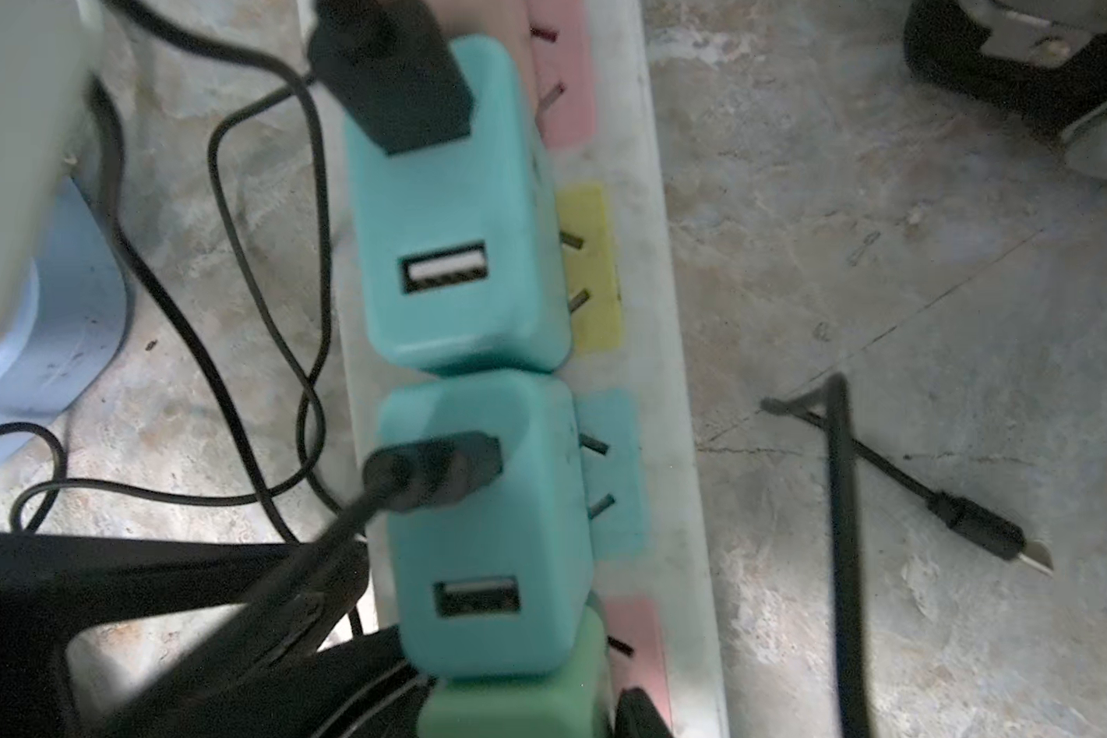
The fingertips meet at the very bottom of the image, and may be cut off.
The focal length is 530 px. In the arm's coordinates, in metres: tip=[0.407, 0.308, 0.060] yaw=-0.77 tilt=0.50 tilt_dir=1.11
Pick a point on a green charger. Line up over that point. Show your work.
Green charger: pixel (516, 733)
Spot straight below the gripper: (520, 719)
Error right in the image ~ 0.003 m
Error up in the image ~ 0.010 m (as if seen from straight overhead; perspective puts the point's pixel below the landing spot)
Image right, in the arm's axes = (cos(yaw), sin(yaw)) = (cos(-0.77), sin(-0.77)) = (0.718, -0.696)
Image up, in the arm's axes = (-sin(yaw), cos(yaw)) = (0.696, 0.718)
Move = error right * image right + error up * image up = 0.003 * (0.718, -0.696) + 0.010 * (0.696, 0.718) = (0.009, 0.005) m
Target = tip + move = (0.407, 0.308) + (0.009, 0.005) = (0.416, 0.313) m
Length of the move = sqrt(0.009**2 + 0.005**2) = 0.010 m
Lined up before the move (within 0.02 m)? 0.010 < 0.02, so yes
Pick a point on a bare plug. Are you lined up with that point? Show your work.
Bare plug: pixel (970, 526)
Spot straight below the gripper: (520, 719)
Error right in the image ~ 0.103 m
Error up in the image ~ 0.027 m
Image right, in the arm's axes = (cos(yaw), sin(yaw)) = (cos(-0.77), sin(-0.77)) = (0.718, -0.696)
Image up, in the arm's axes = (-sin(yaw), cos(yaw)) = (0.696, 0.718)
Move = error right * image right + error up * image up = 0.103 * (0.718, -0.696) + 0.027 * (0.696, 0.718) = (0.093, -0.052) m
Target = tip + move = (0.407, 0.308) + (0.093, -0.052) = (0.500, 0.256) m
Length of the move = sqrt(0.093**2 + (-0.052)**2) = 0.107 m
Lined up (within 0.02 m)? 0.107 >= 0.02, so no
